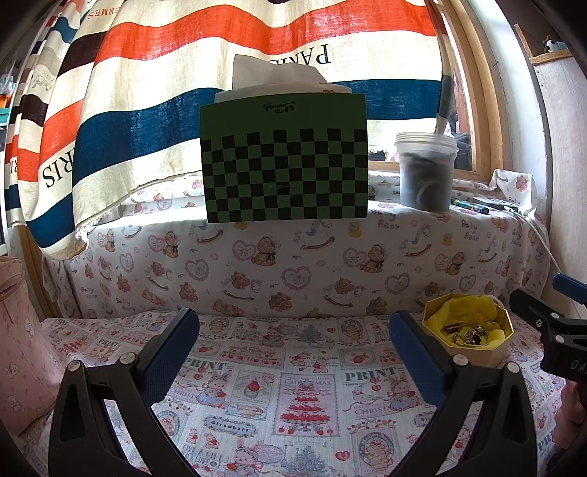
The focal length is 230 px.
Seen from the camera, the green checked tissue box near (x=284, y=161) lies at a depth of 212 millimeters.
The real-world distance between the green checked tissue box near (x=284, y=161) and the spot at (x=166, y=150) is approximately 156 millimeters.
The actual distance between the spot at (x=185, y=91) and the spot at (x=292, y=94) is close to 137 millimeters.
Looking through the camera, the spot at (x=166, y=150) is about 233 millimeters away.
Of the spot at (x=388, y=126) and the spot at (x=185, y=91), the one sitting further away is the spot at (x=388, y=126).
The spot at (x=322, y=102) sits 187 millimeters from the camera.
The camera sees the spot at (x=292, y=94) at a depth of 186 millimeters.
